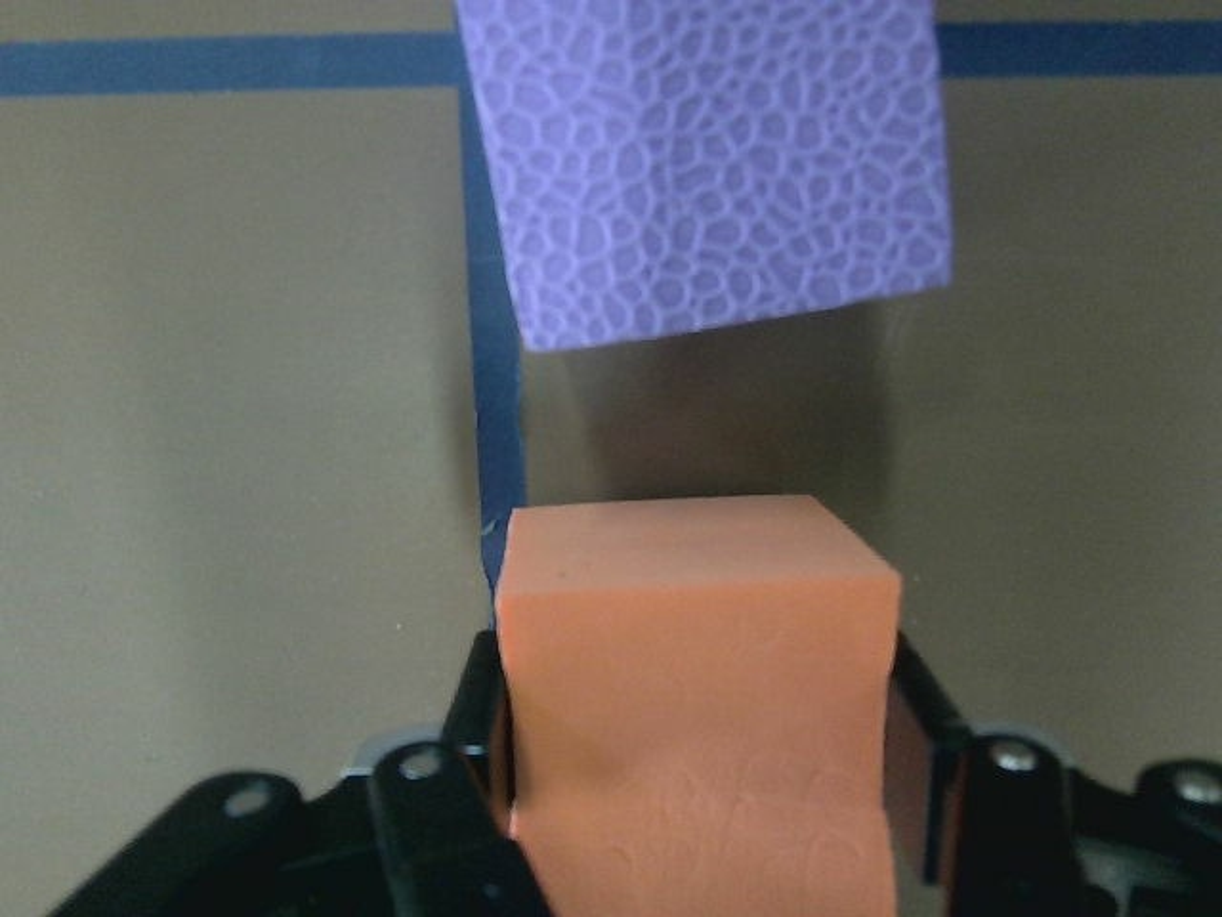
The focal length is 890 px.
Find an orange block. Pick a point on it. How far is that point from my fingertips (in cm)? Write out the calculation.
Where the fingertips would meet: at (690, 672), depth: about 15.9 cm
Orange block: at (697, 648), depth: about 13.4 cm
Forward = object depth - fingertip depth = 13.4 - 15.9 = -2.5 cm
Right of the fingertips: about -0.1 cm
Down from the fingertips: about -1.0 cm
Straight-line distance = sqrt(forward^2 + right^2 + down^2) = sqrt((-2.5)^2 + (-0.1)^2 + (-1.0)^2) = 2.7 cm
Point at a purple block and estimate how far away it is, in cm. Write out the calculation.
Location: (711, 163)
Opposite edges: (492, 176), (942, 138)
Span in pixels = sqrt((942 - 492)^2 + (176 - 138)^2) = 452 px
Physical span: about 5.7 cm
Depth = focal length * physical span / span in pixels = 890 * 5.7 / 452 = 11.2 cm
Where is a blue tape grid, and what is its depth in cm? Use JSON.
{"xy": [978, 48], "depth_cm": 17.2}
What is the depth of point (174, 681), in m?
0.205
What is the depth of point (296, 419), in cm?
19.0
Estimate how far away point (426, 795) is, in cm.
10.2
